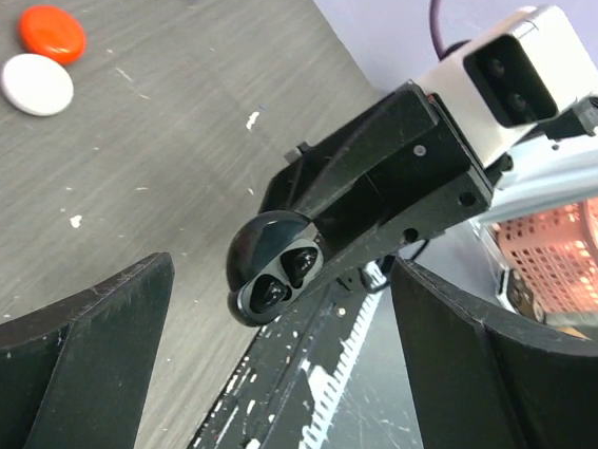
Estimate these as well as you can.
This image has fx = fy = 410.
Tell me by how much the spot at (197, 424) is farther from the camera than the spot at (430, 400). In m, please. Format: JSON

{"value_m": 0.238}

what depth is the spot at (142, 232) at
In m, please. Format: JSON

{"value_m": 0.357}

Find which of the spot at (253, 195) and the spot at (105, 407) lies farther from the camera. Format: JSON

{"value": "spot at (253, 195)"}

